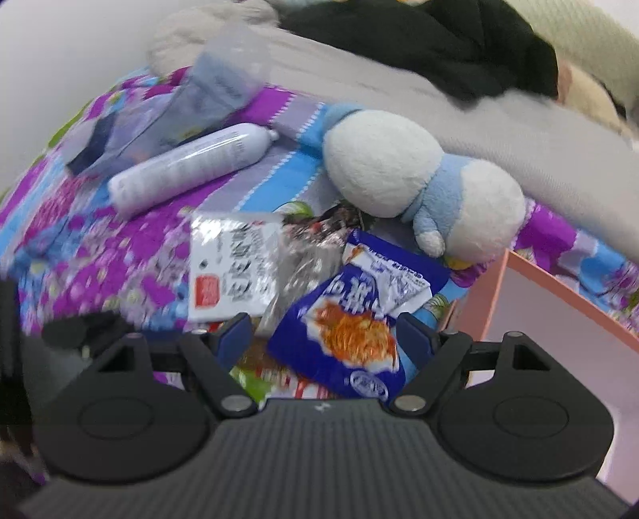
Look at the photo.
i need the depth for the blue noodle packet seen at [352, 331]
In m, please. Number only.
0.223
Distance of the point at [406, 121] from the lens? In m, please. Number only.
0.283
Let me know the depth of the point at [327, 271]. In m, please. Number only.
0.257
Measure the straight-line distance from the point at [384, 232] to the blue noodle packet seen at [352, 331]. In m, please. Number only.
0.137
